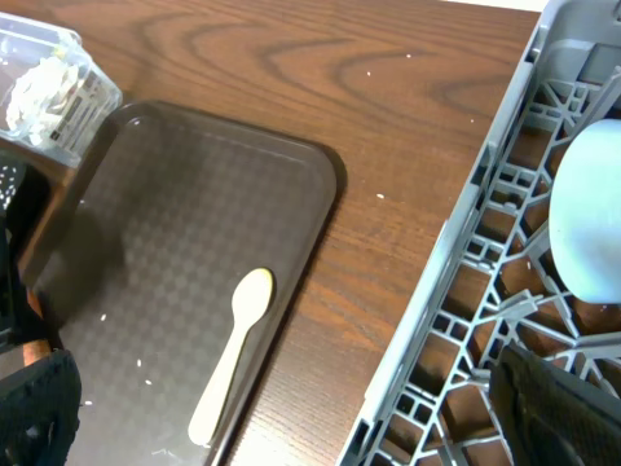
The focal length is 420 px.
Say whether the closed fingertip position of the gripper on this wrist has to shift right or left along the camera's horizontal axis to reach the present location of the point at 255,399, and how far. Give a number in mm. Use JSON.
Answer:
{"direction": "left", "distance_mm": 40}

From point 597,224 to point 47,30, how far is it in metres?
0.531

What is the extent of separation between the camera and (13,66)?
0.569 metres

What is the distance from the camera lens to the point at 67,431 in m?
0.086

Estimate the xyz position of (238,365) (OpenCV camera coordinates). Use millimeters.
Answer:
(-64, 117, 368)

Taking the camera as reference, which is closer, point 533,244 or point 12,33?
point 533,244

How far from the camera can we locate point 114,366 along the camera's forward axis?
1.299 ft

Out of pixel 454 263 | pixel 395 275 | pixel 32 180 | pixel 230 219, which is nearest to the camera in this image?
pixel 454 263

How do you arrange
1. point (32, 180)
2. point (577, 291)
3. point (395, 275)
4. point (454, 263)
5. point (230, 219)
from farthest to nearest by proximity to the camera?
point (32, 180)
point (230, 219)
point (395, 275)
point (454, 263)
point (577, 291)

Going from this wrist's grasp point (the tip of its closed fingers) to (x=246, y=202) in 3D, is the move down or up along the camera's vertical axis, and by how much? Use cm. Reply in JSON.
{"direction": "up", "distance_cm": 6.5}

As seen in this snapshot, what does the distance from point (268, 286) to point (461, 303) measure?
0.162 meters

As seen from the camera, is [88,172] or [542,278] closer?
[542,278]

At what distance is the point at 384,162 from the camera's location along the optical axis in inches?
15.71

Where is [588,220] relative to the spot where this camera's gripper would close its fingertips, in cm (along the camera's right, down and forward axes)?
(16.3, -4.1, 15.2)

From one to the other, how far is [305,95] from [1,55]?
0.487 meters

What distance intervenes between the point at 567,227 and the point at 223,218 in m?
0.289

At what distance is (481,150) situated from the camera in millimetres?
280

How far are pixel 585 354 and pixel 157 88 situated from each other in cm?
49.4

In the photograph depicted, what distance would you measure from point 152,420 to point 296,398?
0.138 m

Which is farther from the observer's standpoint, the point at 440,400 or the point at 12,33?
the point at 12,33

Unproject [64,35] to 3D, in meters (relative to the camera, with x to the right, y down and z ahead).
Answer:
(-0.261, -0.209, 0.421)

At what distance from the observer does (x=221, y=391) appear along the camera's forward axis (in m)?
0.363

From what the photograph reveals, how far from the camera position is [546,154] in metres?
0.350

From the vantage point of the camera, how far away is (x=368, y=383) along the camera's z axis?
346mm

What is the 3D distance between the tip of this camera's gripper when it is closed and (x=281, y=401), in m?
0.284

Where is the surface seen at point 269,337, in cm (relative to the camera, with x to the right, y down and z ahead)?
(-3.6, 9.1, 36.8)

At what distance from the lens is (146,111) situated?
48.1 centimetres
